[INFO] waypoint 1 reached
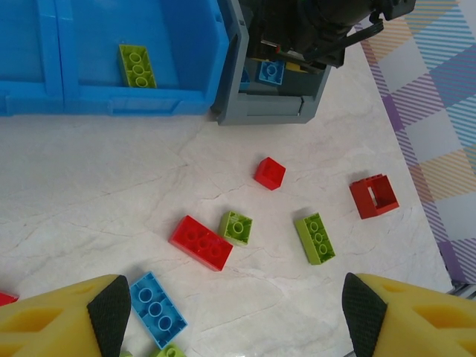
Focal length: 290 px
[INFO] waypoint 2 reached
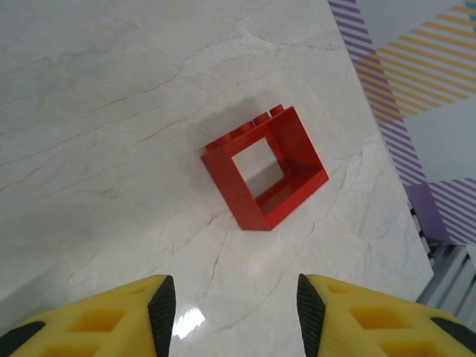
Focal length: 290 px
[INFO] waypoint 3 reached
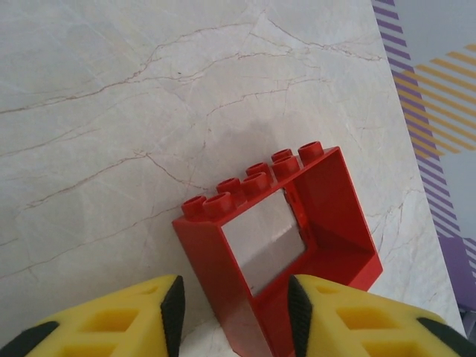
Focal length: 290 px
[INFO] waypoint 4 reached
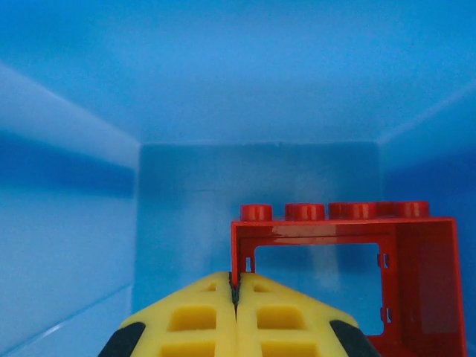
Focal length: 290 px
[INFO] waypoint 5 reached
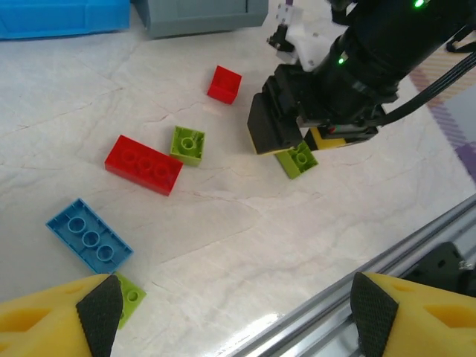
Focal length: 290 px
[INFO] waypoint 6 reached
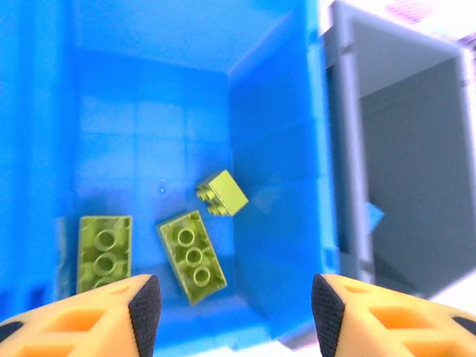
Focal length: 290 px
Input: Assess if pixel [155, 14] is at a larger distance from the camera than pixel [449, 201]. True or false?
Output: False.
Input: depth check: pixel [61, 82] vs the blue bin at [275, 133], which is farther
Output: The blue bin at [275, 133] is farther.
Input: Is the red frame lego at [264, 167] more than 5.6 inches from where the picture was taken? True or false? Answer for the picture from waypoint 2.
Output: True.
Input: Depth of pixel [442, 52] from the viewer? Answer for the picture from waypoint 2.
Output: I'd say 11.6 inches.
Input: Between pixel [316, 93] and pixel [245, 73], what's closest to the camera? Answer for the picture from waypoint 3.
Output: It's pixel [245, 73].
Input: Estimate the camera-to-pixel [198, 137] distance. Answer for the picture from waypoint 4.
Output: Approximately 5.7 inches.
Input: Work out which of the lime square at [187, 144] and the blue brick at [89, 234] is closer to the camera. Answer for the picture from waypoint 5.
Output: Should be the blue brick.
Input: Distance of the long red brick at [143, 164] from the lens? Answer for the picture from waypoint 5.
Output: Close to 10.6 inches.
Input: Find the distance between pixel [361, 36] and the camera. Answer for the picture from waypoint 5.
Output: About 7.8 inches from the camera.
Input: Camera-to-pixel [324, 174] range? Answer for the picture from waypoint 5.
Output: Somewhere near 14.4 inches.
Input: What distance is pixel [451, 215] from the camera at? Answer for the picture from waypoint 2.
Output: I'd say 14.0 inches.
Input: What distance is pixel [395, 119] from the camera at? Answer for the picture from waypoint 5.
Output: About 9.8 inches from the camera.
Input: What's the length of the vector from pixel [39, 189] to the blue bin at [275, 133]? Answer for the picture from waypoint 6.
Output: Roughly 5.9 inches.
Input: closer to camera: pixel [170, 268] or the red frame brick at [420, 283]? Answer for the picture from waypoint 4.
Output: The red frame brick at [420, 283], it seems.
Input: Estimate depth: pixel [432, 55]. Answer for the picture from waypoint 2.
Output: 11.8 inches from the camera.
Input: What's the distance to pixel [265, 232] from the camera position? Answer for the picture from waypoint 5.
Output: The depth is 12.2 inches.
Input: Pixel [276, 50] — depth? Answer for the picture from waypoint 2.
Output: Close to 9.4 inches.
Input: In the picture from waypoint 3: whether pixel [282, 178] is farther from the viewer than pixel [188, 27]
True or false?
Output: False.
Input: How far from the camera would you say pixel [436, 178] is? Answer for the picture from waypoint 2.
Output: Around 13.8 inches.
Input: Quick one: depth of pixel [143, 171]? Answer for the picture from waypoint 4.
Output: About 6.0 inches from the camera.
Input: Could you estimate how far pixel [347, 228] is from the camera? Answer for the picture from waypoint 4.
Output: Estimated at 4.6 inches.
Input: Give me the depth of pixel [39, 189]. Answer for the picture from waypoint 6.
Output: 4.3 inches, roughly.
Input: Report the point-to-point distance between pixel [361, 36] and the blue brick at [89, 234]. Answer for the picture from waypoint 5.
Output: Close to 9.9 inches.
